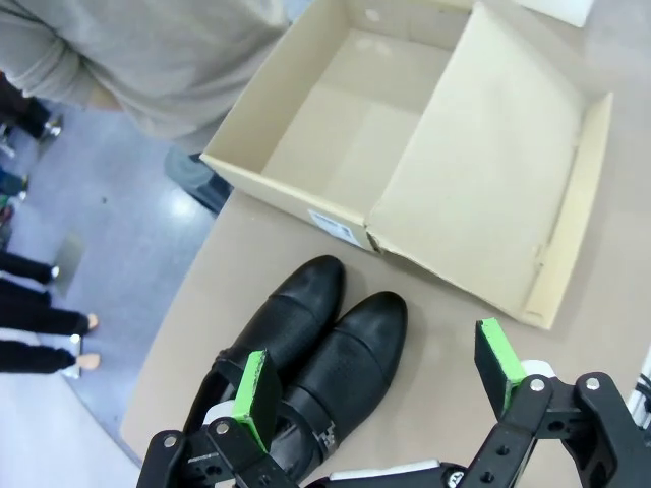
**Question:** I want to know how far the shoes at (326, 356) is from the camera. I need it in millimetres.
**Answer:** 375

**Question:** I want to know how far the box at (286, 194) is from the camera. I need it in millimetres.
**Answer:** 368

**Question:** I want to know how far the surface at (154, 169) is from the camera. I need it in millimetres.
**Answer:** 1761

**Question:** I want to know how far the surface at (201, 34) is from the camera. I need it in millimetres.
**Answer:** 410

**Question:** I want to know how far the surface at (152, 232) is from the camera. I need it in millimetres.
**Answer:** 1665

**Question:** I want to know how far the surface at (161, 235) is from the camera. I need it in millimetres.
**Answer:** 1643

